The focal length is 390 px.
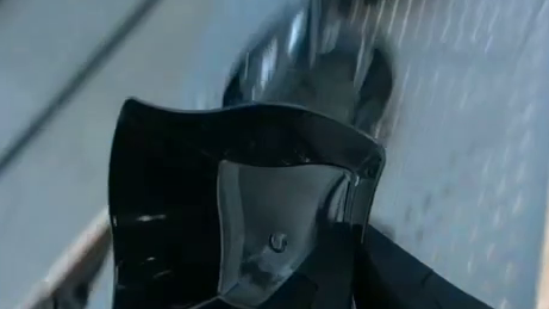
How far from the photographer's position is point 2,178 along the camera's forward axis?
1.625m

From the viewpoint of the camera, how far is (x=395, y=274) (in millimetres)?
70

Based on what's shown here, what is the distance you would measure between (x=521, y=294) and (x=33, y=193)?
167.7cm

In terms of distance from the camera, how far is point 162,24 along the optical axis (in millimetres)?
1692

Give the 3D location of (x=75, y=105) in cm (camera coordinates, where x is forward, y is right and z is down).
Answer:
(166.1, -79.5, -19.4)

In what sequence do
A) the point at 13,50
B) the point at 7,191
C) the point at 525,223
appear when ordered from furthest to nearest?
the point at 13,50 > the point at 7,191 > the point at 525,223

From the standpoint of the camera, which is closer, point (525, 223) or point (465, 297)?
point (465, 297)

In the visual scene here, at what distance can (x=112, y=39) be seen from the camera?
1.749 meters

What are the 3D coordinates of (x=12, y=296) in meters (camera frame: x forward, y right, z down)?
(1.382, -0.884, 0.484)

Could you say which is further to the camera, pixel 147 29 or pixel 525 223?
pixel 147 29

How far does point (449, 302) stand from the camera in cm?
5.9

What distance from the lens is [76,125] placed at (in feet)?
5.303

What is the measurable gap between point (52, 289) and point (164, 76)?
1.291 metres

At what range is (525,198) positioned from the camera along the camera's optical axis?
283 mm

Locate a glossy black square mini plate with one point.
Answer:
(237, 215)

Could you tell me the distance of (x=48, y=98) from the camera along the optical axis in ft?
5.668

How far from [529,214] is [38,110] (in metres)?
1.865

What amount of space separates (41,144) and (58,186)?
23.1cm
